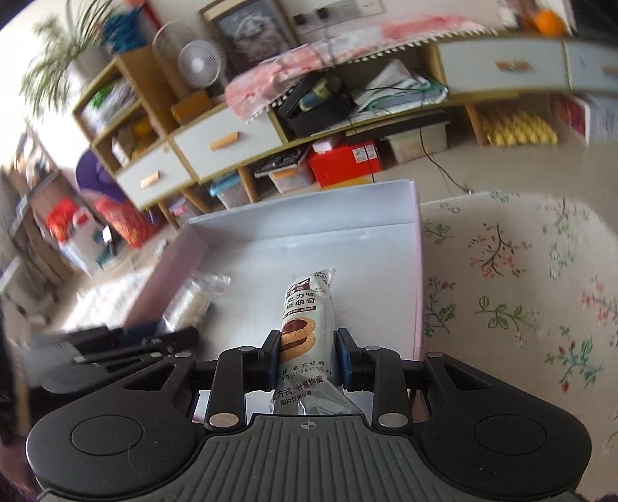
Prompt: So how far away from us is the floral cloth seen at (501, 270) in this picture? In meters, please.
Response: 0.170

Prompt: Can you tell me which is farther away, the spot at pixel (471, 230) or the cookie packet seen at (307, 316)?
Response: spot at pixel (471, 230)

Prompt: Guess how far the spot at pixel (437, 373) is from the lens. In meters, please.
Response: 0.075

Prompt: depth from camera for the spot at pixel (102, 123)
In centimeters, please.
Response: 82.1

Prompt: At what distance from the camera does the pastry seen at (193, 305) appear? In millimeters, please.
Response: 236

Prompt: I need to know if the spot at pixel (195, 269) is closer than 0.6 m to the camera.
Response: yes

